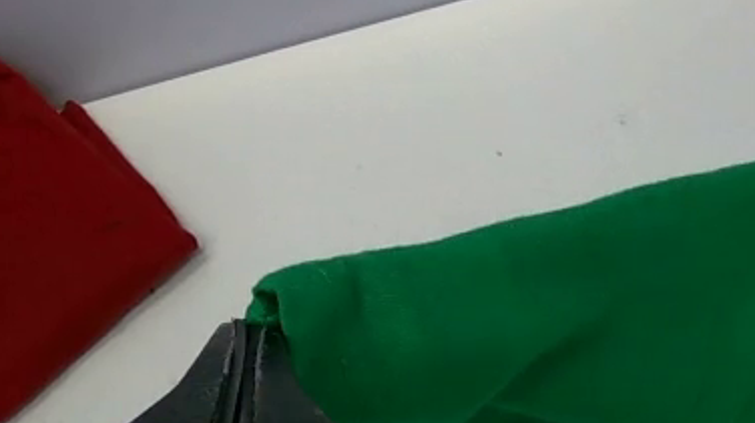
the green cloth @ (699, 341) side relative to gripper (left/right) = right
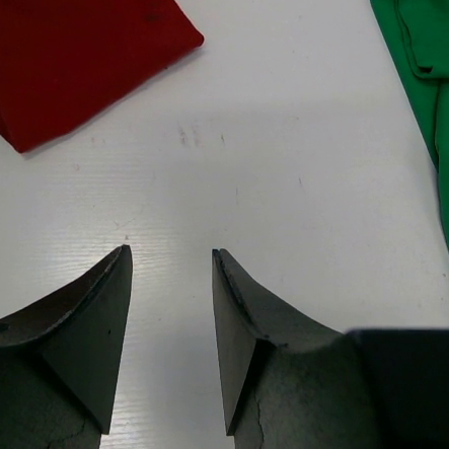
the green cloth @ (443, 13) side relative to gripper (left/right) = right
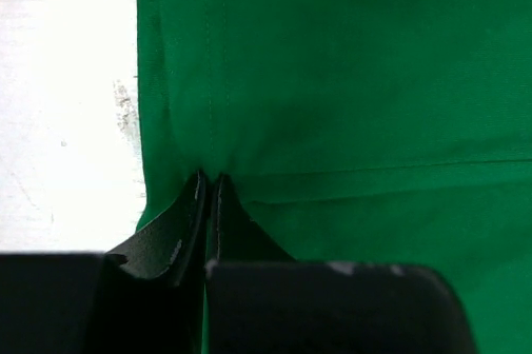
the green cloth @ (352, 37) side relative to gripper (left/right) = right
